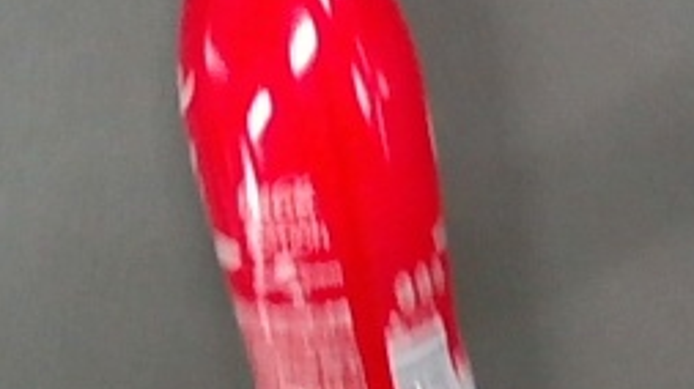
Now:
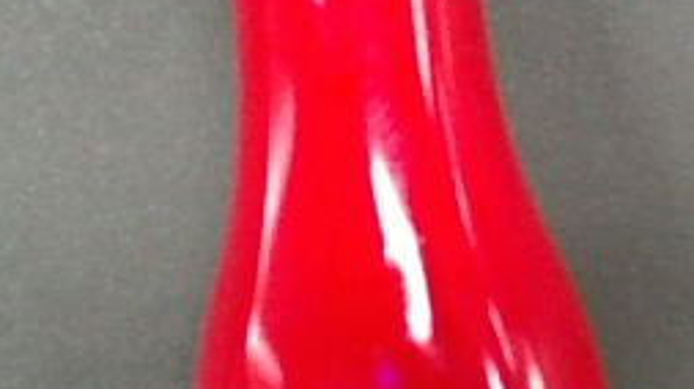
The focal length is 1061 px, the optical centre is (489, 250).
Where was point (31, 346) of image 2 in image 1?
[73, 51]
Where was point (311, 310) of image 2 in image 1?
out of view
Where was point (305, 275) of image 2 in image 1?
out of view
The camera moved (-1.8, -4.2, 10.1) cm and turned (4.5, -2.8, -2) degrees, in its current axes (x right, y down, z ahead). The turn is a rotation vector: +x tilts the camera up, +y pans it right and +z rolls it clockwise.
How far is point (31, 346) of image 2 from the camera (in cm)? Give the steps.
Match in image 1: (73, 51)
Lens distortion: small
With the camera's turn undone = (73, 51) rotated by (-4.5, 2.8, 2) degrees = (142, 126)
Disparity in y = 126 − 346 = -220 px
Pixels from centre = 126 − 250 = -124 px
Depth = (focal length × move down − pixels from centre × move ahead) / disparity = (1061 × (-4.2) − (-124) × 10.1) / (-220) = (-4456.2 − (-1252.4)) / (-220) = -3203.8 / (-220) = 14.6 cm
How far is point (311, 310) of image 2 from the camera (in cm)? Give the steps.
Match in image 1: out of view, so can't triangulate
Depth ≈ 10.5 cm
